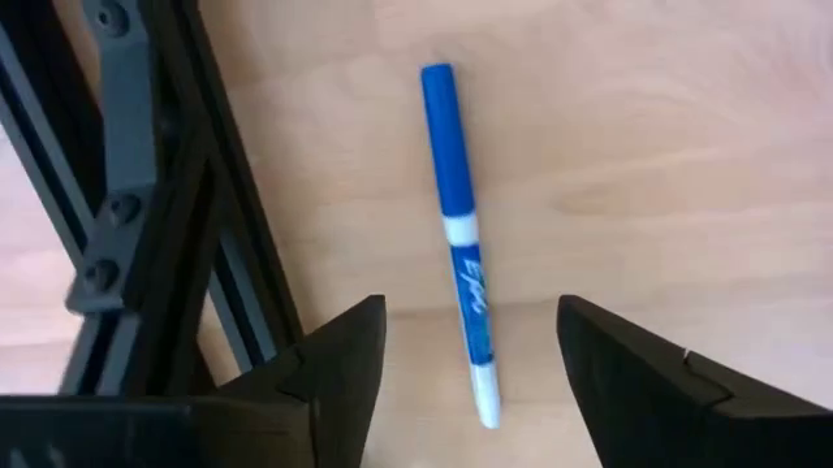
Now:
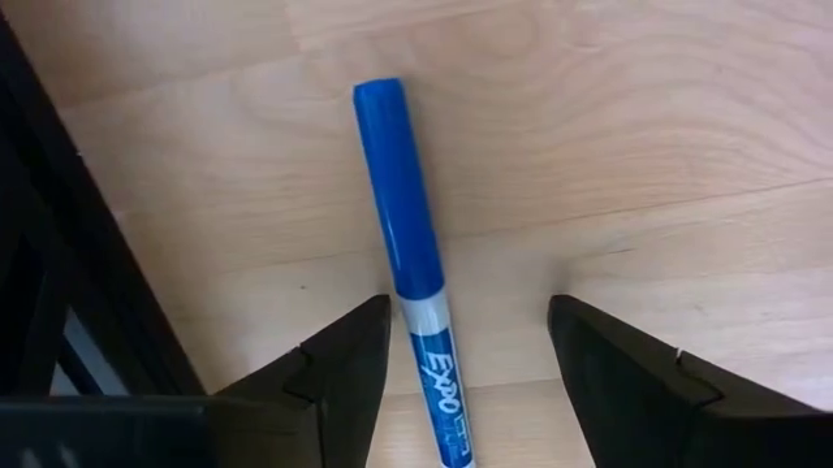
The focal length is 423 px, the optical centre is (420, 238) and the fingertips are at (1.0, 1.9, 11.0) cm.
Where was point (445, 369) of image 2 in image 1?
[477, 275]
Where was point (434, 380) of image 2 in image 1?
[468, 283]
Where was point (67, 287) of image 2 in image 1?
[223, 210]
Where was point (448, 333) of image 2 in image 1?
[478, 249]
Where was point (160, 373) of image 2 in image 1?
[271, 284]
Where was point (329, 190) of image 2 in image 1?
[399, 146]
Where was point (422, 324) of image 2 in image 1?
[460, 241]
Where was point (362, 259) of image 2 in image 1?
[419, 197]
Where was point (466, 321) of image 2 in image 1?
[494, 250]
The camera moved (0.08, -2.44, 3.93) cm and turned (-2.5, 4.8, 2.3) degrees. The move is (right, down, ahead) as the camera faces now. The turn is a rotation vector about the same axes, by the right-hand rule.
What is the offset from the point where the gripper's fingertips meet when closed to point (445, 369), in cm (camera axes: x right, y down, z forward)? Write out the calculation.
In image 1: (477, 275)
Lens distortion: small
Corrected for the turn = (477, 275) rotated by (2.5, -4.8, -2.3) degrees = (442, 255)
Disparity in y = 255 − 369 = -114 px
Pixels from centre = 255 − 238 = 17 px
Depth = (focal length × move down − pixels from centre × move ahead) / disparity = (423 × (-2.44) − 17 × 3.93) / (-114) = (-1032.12 − 66.81) / (-114) = -1098.93 / (-114) = 9.6 cm
Right of the camera = (x − centre x) × depth / focal length = (445 − 420) × 9.6 / 423 = 0.6 cm
Down from the camera = (y − centre y) × depth / focal length = (369 − 238) × 9.6 / 423 = 3.0 cm
From the fingertips = (right, down, depth) − fingertips = (0.6, 3.0, 9.6) − (1.0, 1.9, 11.0) = (-0.4, 1.1, -1.4) cm
Would the fingertips close on that exact spot? yes
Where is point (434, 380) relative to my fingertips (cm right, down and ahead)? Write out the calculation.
In image 1: (468, 283)
Lens distortion: small
Corrected for the turn = (468, 283) rotated by (2.5, -4.8, -2.3) degrees = (434, 263)
Disparity in y = 263 − 380 = -117 px
Pixels from centre = 263 − 238 = 25 px
Depth = (focal length × move down − pixels from centre × move ahead) / disparity = (423 × (-2.44) − 25 × 3.93) / (-117) = (-1032.12 − 98.25) / (-117) = -1130.37 / (-117) = 9.7 cm
Right of the camera = (x − centre x) × depth / focal length = (434 − 420) × 9.7 / 423 = 0.3 cm
Down from the camera = (y − centre y) × depth / focal length = (380 − 238) × 9.7 / 423 = 3.3 cm
From the fingertips = (right, down, depth) − fingertips = (0.3, 3.3, 9.7) − (1.0, 1.9, 11.0) = (-0.7, 1.4, -1.3) cm
Would the fingertips close on that exact spot? yes
